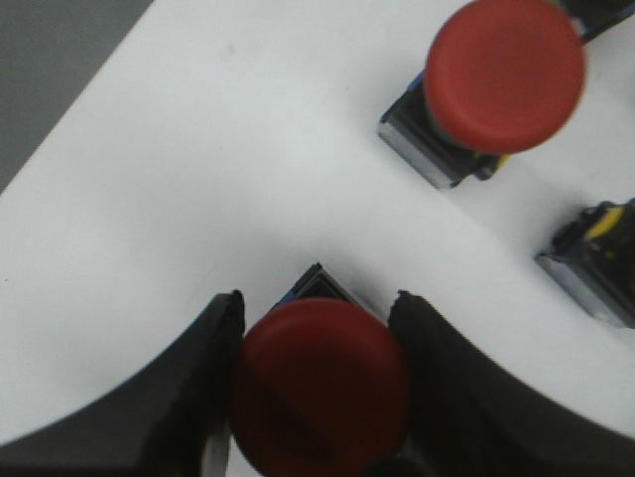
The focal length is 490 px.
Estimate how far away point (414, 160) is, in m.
0.181
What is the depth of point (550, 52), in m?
0.118
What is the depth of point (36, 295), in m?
0.191
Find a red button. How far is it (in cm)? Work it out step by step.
Pixel: (503, 81)
Opposite edges: (425, 77), (583, 77)
Size in pixels = 583 - 425 = 158 px
True size ≈ 3.8 cm
Distance = focal length × true size / size in pixels = 490 × 3.8 / 158 = 11.8 cm
